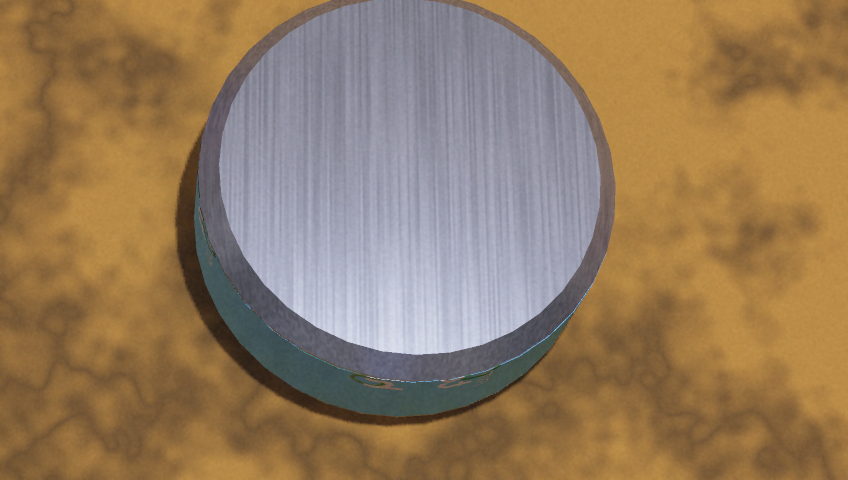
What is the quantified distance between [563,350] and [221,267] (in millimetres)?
80

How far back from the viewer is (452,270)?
1.299ft

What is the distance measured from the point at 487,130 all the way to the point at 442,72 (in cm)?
1.5

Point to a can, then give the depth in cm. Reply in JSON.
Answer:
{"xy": [401, 203], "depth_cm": 39.9}

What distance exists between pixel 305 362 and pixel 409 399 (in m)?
0.023

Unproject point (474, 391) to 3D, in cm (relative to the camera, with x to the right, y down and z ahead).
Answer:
(1.0, 3.1, 40.8)

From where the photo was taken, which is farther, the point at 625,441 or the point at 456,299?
the point at 625,441

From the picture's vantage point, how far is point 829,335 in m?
0.440

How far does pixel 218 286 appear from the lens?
406mm

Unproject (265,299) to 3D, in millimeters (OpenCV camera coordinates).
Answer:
(-31, 12, 390)

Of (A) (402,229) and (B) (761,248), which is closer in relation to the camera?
(A) (402,229)

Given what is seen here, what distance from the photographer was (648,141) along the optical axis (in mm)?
451

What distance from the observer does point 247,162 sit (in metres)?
0.398

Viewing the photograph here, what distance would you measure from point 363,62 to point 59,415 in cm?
9.5

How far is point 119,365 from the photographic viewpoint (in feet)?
1.366

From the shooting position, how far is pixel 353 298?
15.40 inches

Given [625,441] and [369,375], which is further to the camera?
[625,441]

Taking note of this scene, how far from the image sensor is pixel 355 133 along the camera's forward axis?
403mm
